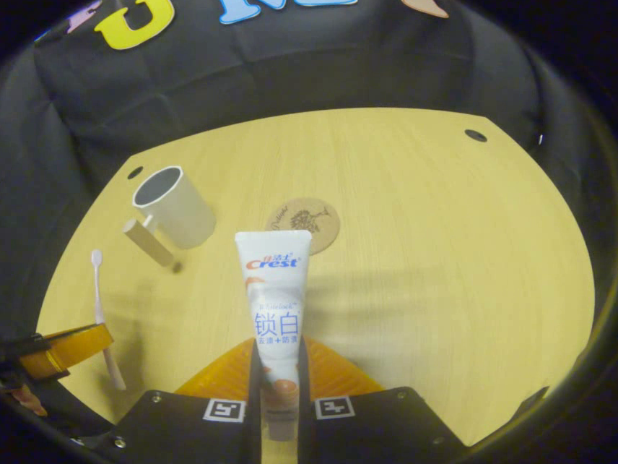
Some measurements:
For this image, determine the depth of the toothpaste near 274,298. No need to be exact.
11 cm.
From the camera, how far is the surface at 395,123? No need to be exact.
44 cm.
Distance from the surface at 323,202 to the toothpaste near 274,298? No need to be exact.
21 cm.
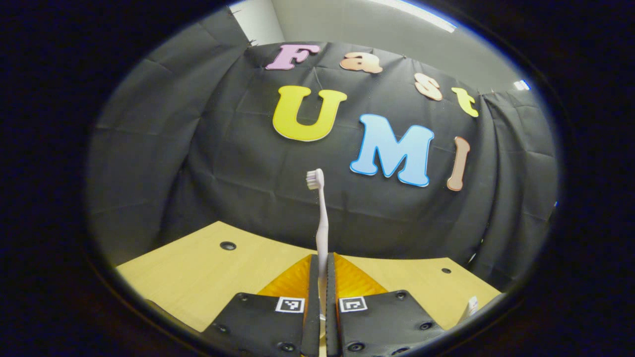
For this image, determine the depth of the surface at 391,73. No need to be exact.
61 cm.
From the camera, how far is the surface at 278,107? No need to be exact.
63 cm.
Distance from the surface at 417,266 to the surface at 421,169? No need to be exact.
48 cm.
